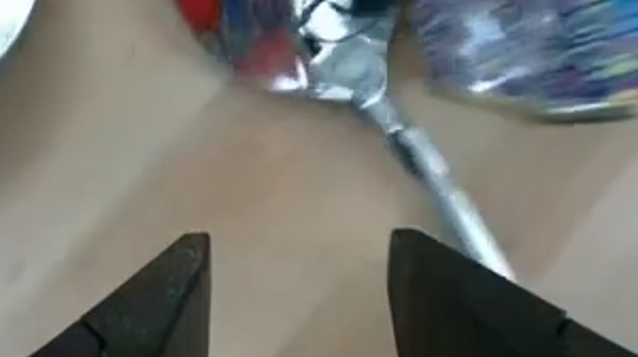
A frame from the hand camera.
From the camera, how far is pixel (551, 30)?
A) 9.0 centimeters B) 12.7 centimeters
A)
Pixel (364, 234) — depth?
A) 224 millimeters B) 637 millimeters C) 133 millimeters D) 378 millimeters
C)
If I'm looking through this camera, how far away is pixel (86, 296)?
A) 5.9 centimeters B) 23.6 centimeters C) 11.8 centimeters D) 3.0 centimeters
C)
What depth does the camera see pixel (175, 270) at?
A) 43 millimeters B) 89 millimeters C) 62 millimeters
B)
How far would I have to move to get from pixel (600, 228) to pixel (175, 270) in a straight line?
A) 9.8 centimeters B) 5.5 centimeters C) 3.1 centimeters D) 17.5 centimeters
A)
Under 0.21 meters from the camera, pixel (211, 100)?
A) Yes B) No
A)
